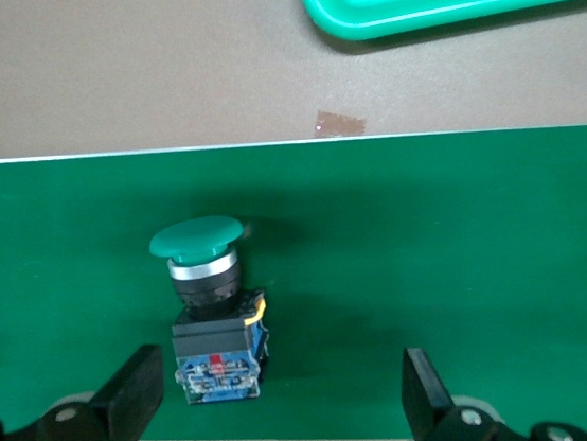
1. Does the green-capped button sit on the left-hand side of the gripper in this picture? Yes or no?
Yes
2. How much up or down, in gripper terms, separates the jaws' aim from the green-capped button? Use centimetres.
In the wrist view, the vertical jog that puts the tool tip in line with the green-capped button is 4.5cm up.
